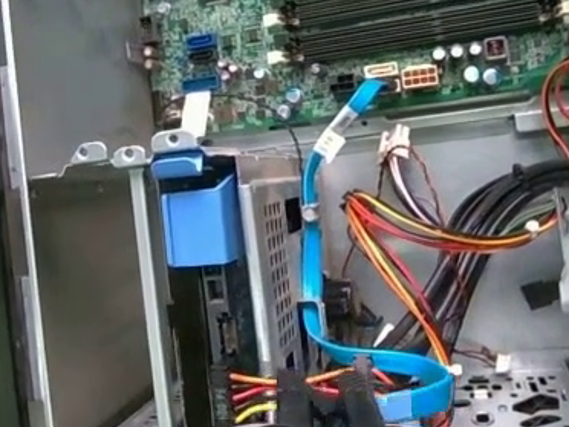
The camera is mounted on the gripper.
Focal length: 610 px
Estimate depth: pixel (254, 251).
It's about 21.7 centimeters away.

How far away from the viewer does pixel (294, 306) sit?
The depth is 26.3 centimeters.

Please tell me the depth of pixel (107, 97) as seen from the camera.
Roughly 32.3 centimeters.

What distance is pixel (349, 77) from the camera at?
Depth: 32.3 centimeters.

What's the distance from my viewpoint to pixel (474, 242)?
Roughly 26.6 centimeters from the viewpoint.

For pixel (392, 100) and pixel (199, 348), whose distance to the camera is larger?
Pixel (392, 100).

